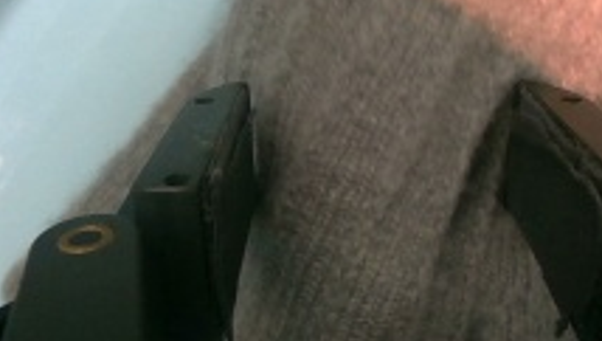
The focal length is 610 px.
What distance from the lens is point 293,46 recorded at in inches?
4.25

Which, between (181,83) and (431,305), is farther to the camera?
(181,83)

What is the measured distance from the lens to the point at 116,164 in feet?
0.468

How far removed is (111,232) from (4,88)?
96mm

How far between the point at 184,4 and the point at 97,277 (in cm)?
9.3

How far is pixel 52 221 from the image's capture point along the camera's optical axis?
146 mm

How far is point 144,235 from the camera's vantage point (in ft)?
0.258

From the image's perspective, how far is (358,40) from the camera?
104 millimetres

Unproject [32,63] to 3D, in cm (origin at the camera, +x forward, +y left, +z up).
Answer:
(15.2, 6.5, 2.6)

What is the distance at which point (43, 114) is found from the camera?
15.0 centimetres

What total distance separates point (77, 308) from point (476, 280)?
6.6 cm

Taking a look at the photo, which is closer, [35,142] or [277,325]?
[277,325]

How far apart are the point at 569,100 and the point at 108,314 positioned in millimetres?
75

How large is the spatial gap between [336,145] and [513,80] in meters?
0.032

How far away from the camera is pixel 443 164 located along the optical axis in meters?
0.102

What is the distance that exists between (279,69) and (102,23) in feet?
0.206

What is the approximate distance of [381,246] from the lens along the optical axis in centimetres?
10.0

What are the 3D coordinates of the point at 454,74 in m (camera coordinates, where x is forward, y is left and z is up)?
(0.102, -0.026, 0.016)

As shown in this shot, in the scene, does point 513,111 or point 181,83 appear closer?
point 513,111

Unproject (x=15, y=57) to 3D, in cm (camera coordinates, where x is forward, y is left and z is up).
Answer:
(15.3, 7.0, 2.8)

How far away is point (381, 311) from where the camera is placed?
100mm
